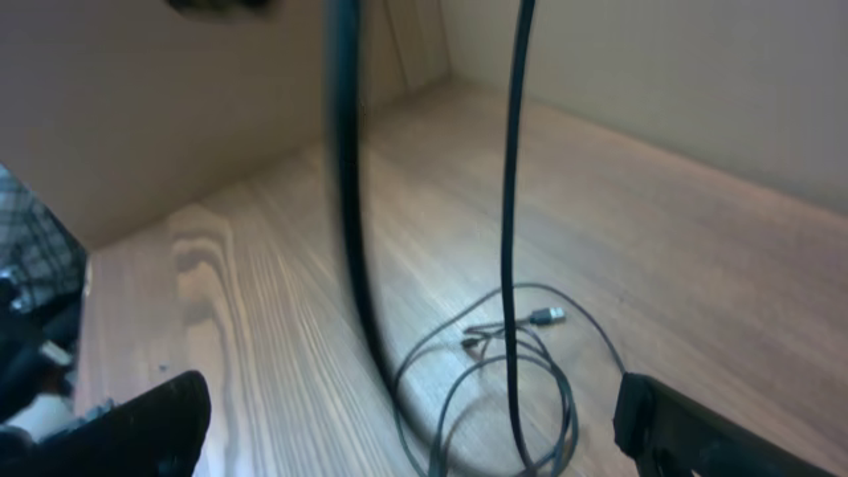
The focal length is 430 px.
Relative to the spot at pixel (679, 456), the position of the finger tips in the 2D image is higher.
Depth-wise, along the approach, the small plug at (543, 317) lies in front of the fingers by 28.7 cm.
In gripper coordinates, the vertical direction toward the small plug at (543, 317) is down.
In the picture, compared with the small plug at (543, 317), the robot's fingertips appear lower.
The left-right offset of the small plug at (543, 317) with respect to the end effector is 12.2 cm right.
